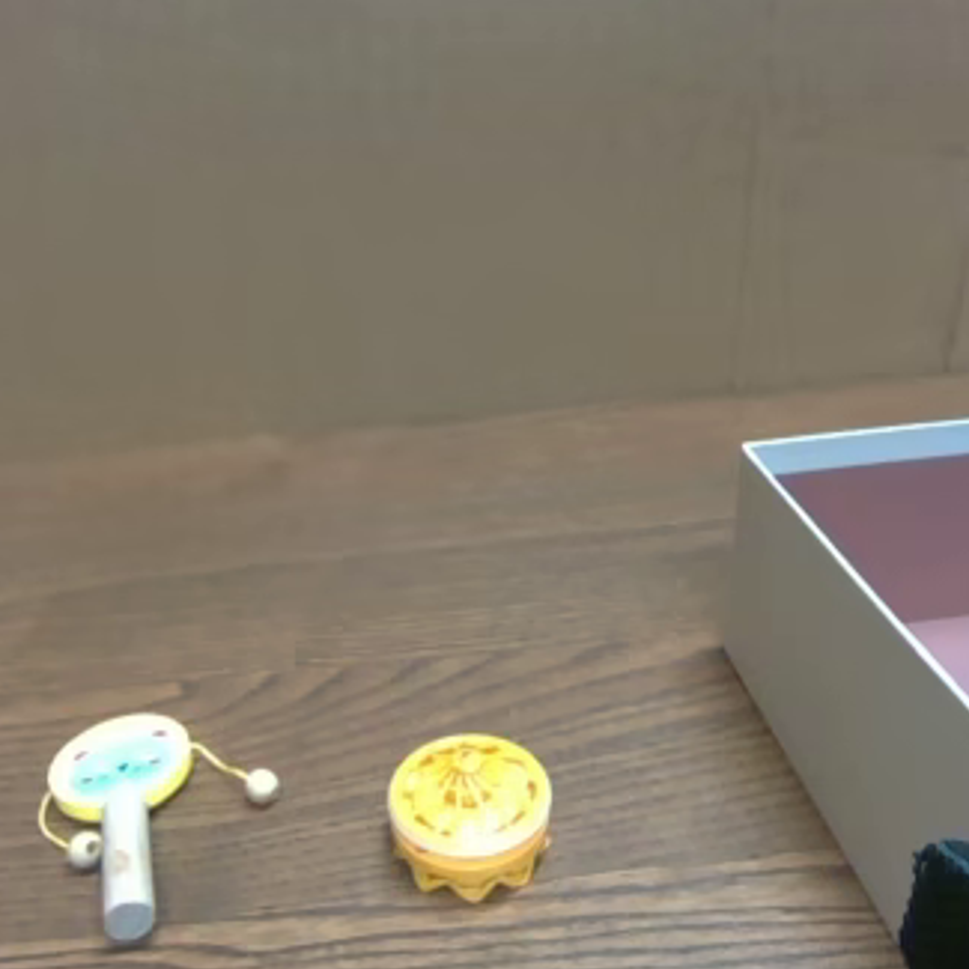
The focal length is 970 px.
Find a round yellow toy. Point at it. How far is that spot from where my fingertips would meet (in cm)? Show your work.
Where the fingertips would meet: at (430, 874), depth ≈ 9.5 cm
Round yellow toy: at (469, 797), depth ≈ 30.5 cm
Forward = object depth - fingertip depth = 30.5 - 9.5 = 21.0 cm
Right of the fingertips ≈ 1.0 cm
Down from the fingertips ≈ 5.0 cm
Straight-line distance = sqrt(forward^2 + right^2 + down^2) = sqrt(21.0^2 + 1.0^2 + 5.0^2) = 21.6 cm
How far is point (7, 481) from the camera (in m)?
0.585
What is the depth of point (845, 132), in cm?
55.5
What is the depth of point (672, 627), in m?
0.413
